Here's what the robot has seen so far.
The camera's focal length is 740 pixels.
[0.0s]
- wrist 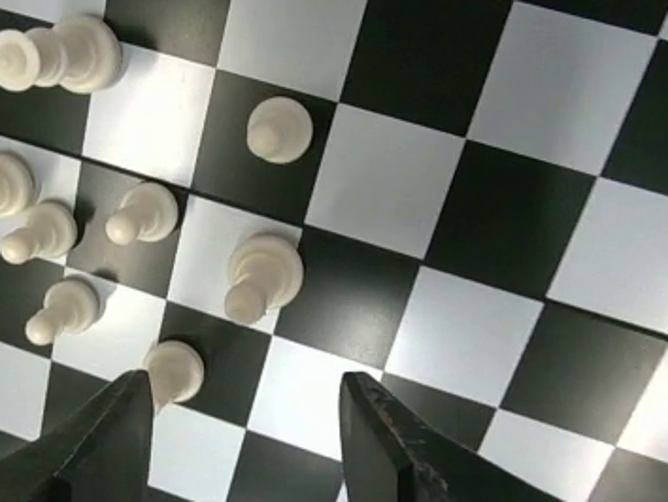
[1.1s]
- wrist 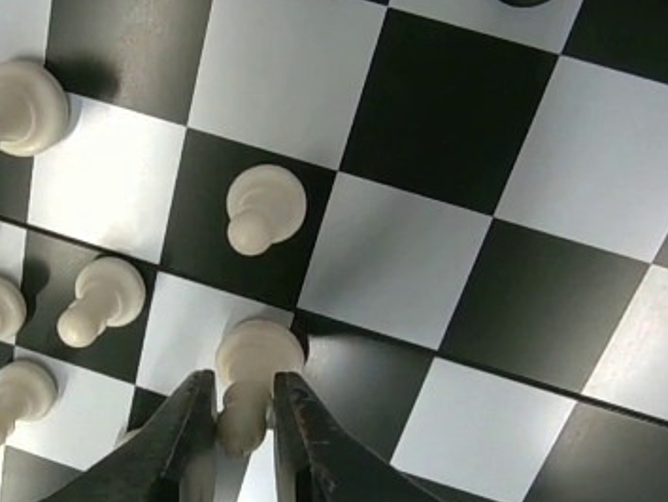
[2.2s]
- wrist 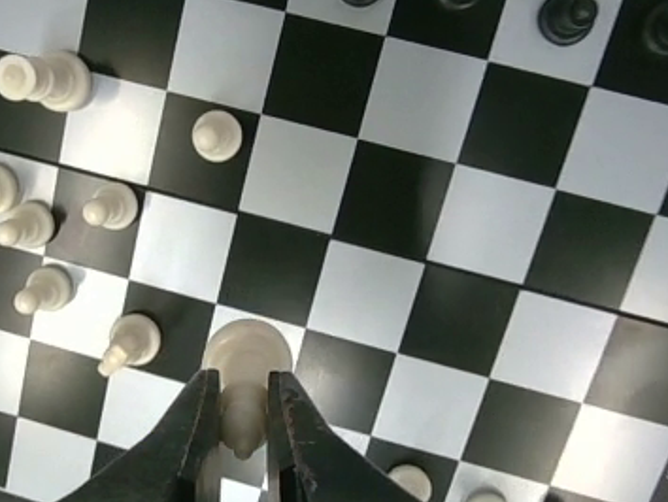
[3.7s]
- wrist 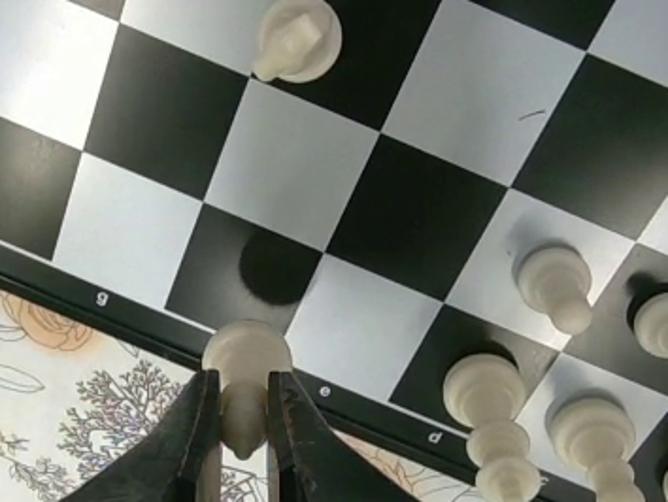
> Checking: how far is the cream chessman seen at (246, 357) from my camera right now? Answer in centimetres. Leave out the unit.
15.8
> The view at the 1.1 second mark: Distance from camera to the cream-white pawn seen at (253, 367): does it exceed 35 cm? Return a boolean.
false
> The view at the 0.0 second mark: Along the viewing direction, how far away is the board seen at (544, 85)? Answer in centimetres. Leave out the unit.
17.6
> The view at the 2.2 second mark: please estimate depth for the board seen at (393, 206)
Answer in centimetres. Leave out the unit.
24.1
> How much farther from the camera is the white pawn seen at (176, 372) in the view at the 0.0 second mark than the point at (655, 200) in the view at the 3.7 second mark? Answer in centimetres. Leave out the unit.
2.7
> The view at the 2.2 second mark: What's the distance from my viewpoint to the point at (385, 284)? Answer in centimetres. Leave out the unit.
24.6
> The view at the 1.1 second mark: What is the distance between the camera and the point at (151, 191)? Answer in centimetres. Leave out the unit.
15.4
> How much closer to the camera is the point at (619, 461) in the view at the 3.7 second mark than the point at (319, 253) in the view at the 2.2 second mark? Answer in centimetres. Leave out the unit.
6.8
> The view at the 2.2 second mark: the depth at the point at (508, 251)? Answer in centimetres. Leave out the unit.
24.3
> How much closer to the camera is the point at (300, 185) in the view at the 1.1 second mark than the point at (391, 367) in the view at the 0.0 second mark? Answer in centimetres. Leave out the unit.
5.3
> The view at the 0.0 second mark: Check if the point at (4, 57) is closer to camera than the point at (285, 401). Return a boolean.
true
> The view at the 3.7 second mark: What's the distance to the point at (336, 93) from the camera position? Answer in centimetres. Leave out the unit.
16.6
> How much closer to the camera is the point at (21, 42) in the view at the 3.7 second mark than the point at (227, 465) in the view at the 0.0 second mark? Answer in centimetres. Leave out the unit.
5.1
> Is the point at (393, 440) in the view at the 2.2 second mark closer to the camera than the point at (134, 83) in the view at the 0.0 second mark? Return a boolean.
false
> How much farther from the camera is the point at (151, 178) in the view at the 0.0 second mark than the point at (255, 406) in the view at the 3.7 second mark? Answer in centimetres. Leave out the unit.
4.8
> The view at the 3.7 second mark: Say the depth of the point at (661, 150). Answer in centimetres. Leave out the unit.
16.8
